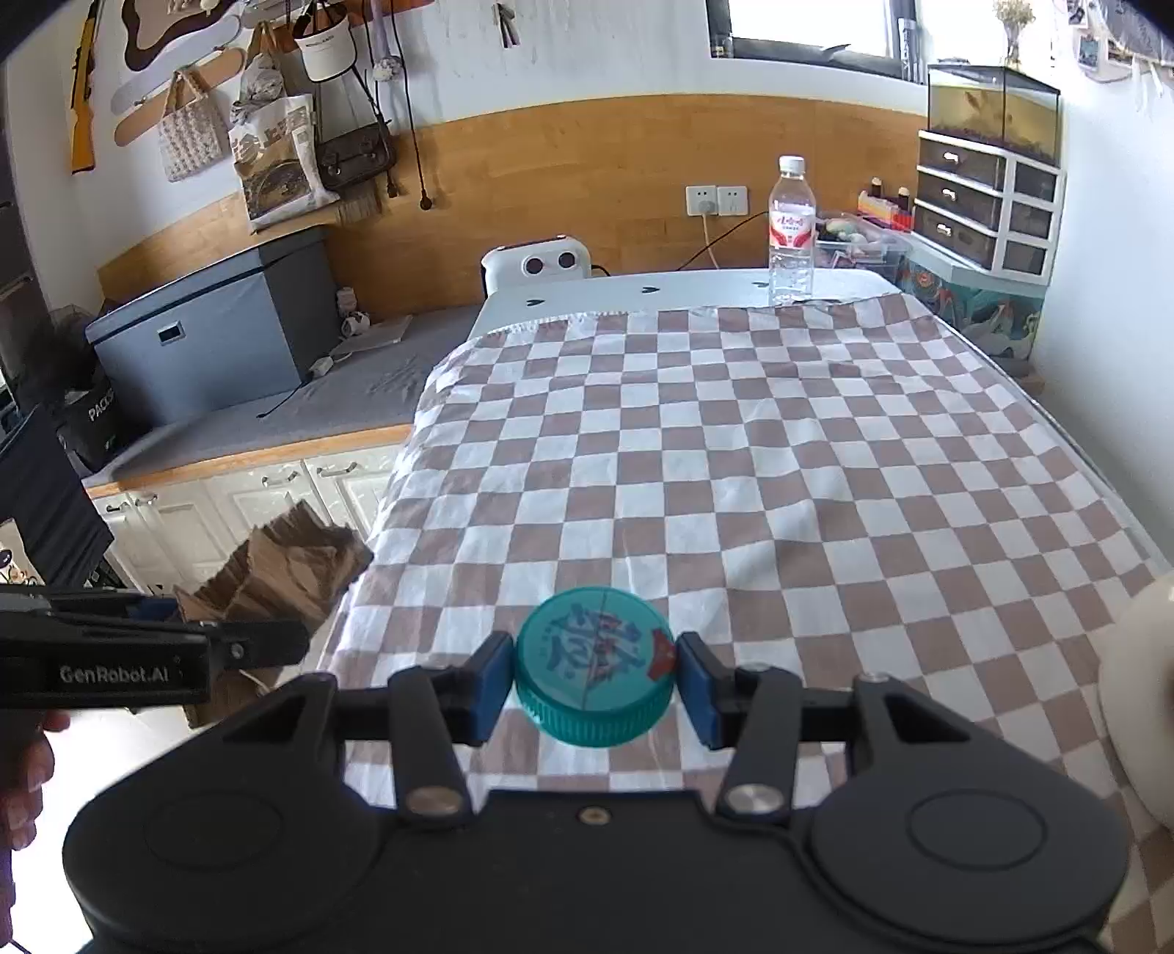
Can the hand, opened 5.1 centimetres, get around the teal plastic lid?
yes
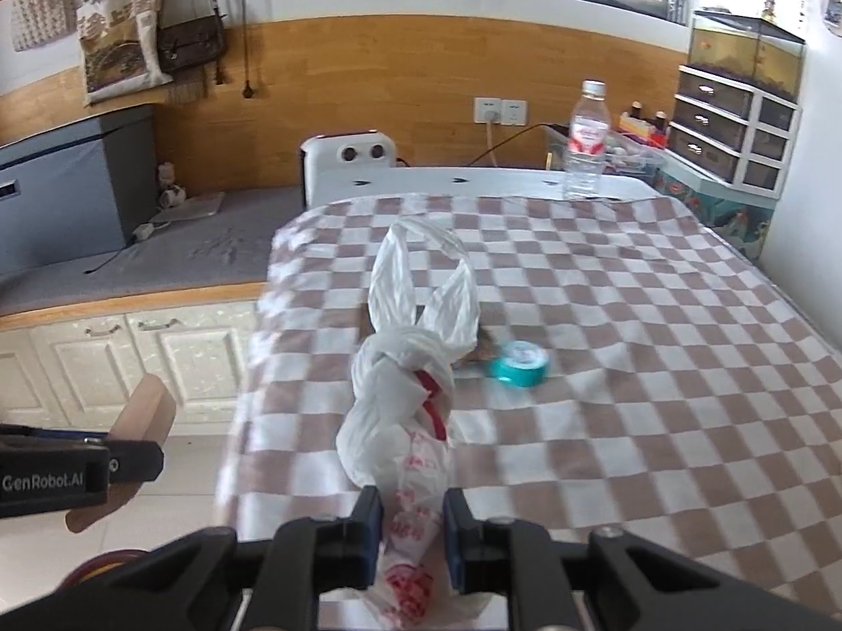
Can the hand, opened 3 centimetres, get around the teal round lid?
no
